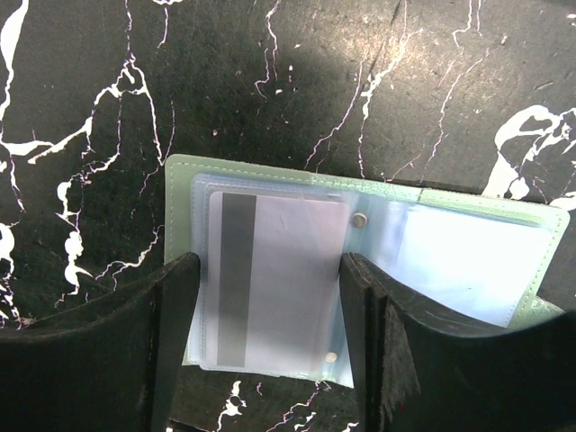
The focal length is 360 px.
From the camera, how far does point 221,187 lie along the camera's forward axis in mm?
143

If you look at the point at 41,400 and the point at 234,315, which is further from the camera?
the point at 234,315

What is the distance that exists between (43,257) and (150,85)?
0.325 feet

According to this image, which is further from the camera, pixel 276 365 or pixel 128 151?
pixel 276 365

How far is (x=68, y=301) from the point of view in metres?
0.174

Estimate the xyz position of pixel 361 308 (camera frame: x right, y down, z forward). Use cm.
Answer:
(2.3, 2.8, 11.1)

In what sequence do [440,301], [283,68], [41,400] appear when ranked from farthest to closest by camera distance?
1. [440,301]
2. [283,68]
3. [41,400]

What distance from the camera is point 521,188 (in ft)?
0.451

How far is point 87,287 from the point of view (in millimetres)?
170

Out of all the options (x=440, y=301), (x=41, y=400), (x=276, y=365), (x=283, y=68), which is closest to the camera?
(x=41, y=400)

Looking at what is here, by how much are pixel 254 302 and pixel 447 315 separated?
0.095 metres

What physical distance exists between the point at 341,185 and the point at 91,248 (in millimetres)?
117

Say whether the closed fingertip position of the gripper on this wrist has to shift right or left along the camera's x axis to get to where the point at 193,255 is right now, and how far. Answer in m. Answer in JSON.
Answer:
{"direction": "left", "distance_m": 0.030}

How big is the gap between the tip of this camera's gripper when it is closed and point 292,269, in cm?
1.1

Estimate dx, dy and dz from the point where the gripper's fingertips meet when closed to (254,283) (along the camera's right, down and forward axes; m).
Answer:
(-0.007, 0.011, 0.004)

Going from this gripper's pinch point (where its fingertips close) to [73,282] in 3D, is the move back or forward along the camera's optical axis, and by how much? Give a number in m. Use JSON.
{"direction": "forward", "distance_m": 0.020}

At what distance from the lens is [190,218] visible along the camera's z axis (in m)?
0.152

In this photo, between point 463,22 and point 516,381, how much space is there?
0.119 m

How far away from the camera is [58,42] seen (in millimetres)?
130

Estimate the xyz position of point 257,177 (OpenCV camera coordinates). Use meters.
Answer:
(-0.012, -0.017, 0.142)

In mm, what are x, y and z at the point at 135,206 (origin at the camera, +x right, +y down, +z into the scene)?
(-66, -6, 152)

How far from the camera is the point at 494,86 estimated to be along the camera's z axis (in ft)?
0.410

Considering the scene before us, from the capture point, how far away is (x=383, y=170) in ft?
0.456

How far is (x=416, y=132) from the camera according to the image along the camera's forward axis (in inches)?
5.23

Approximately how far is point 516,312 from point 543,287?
16 mm

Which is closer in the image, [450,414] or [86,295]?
[450,414]

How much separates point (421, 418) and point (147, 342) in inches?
2.68
